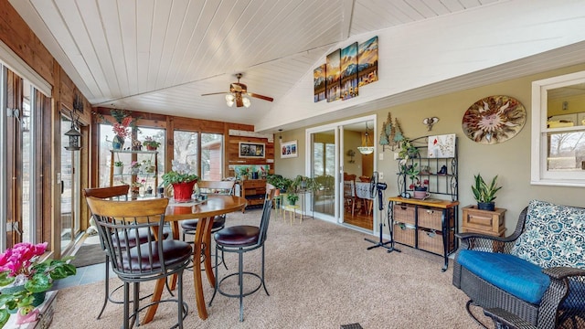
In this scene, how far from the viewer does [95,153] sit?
15.2ft

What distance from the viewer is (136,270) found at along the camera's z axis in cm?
149

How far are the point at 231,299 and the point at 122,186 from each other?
1601 mm

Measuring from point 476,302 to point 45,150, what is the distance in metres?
4.45

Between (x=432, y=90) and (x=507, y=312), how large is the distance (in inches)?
101

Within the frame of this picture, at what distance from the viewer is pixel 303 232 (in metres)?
4.24

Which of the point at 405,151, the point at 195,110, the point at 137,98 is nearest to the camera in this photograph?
the point at 405,151

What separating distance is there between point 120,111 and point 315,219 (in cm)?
477

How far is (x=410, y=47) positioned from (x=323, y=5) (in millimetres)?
1257

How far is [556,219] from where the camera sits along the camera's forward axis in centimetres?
196

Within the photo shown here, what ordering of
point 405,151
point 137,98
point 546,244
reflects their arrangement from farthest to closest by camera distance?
1. point 137,98
2. point 405,151
3. point 546,244

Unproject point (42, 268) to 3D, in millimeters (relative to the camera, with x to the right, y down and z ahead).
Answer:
(-1521, 631, 1411)

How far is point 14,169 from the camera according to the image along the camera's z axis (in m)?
2.02

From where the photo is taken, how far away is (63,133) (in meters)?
3.32

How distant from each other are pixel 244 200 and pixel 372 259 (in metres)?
1.91

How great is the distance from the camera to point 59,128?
2.85 meters

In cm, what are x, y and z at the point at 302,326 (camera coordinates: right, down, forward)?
(7, 125, 178)

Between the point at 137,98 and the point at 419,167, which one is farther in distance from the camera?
the point at 137,98

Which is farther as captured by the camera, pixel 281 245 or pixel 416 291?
pixel 281 245

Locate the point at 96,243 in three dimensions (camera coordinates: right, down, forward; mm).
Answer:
(-3078, 1241, 3641)

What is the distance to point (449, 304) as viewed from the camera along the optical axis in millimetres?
2061

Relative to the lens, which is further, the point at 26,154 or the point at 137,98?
the point at 137,98

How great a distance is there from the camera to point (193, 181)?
231 cm
